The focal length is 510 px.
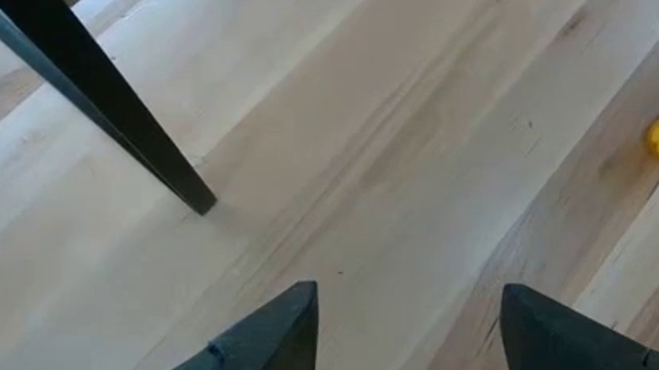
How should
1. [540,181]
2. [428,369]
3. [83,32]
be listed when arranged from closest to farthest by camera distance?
[83,32], [428,369], [540,181]

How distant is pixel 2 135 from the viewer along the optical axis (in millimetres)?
267

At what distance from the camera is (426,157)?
0.836 feet

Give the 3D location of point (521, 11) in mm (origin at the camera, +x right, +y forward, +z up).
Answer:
(106, 280, 95)

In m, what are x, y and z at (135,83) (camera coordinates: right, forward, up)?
(-0.098, 0.274, 0.051)

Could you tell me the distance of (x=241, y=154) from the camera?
25.9cm

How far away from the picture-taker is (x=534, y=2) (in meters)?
0.282

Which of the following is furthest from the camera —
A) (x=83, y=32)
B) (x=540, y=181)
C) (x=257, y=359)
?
(x=540, y=181)

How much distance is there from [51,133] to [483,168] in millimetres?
215

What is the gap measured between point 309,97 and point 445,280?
0.377 feet

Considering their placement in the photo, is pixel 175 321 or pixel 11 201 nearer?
pixel 175 321

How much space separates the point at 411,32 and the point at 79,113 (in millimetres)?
174

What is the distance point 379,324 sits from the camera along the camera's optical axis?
0.230 meters

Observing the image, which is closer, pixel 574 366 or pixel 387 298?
pixel 574 366

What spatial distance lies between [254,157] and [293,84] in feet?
0.145

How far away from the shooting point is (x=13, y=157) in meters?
0.263

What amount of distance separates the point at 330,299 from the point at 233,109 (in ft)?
0.353

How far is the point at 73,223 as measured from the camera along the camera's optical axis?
9.88 inches

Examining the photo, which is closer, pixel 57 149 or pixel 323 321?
pixel 323 321

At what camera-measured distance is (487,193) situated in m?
0.248

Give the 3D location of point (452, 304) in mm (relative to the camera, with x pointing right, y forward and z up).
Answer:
(57, 231, -55)

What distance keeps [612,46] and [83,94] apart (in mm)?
260

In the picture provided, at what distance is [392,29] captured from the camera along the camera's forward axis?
0.915 ft
